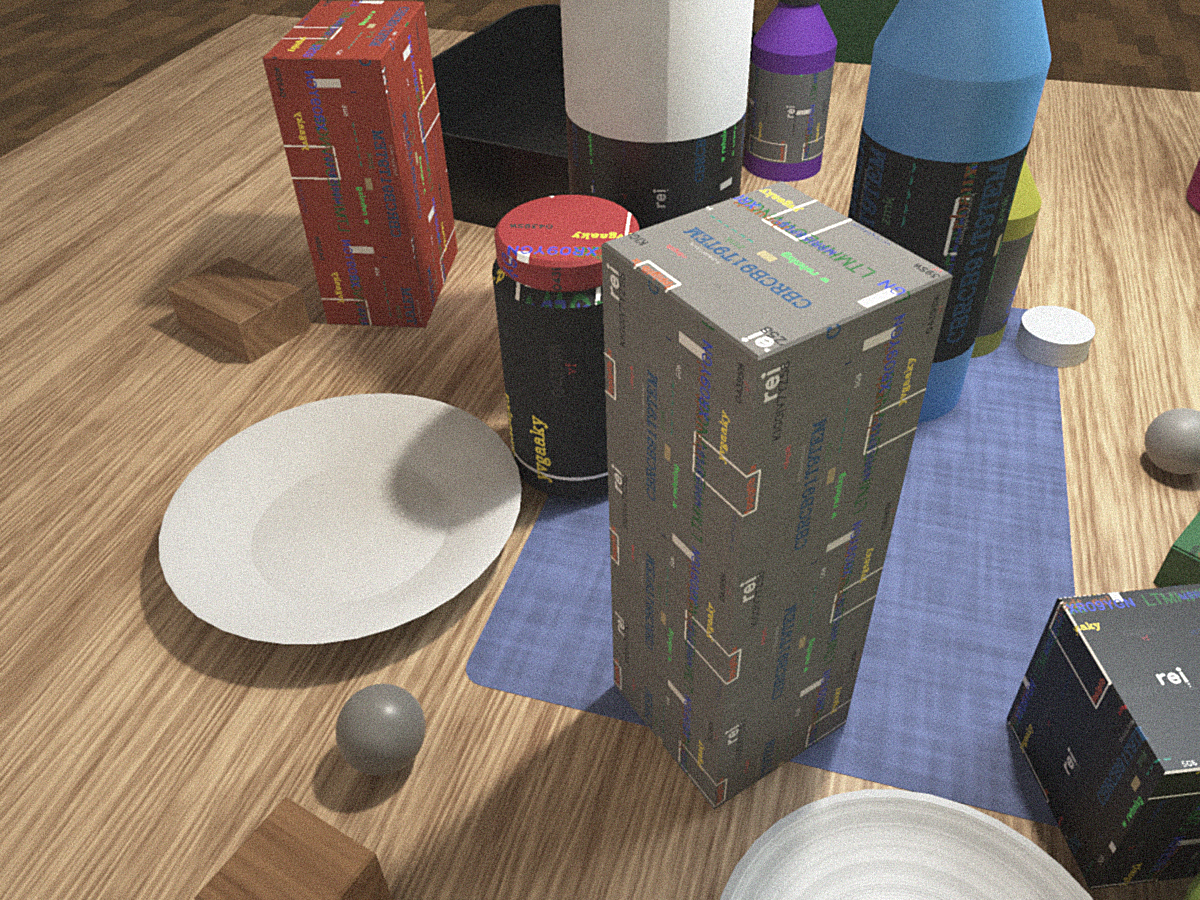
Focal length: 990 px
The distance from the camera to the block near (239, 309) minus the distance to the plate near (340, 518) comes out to 101 mm.
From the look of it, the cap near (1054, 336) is 566 mm from the camera.
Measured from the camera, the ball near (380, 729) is 364 mm away.
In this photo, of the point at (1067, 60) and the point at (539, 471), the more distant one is the point at (1067, 60).
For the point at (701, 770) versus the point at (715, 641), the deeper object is the point at (701, 770).
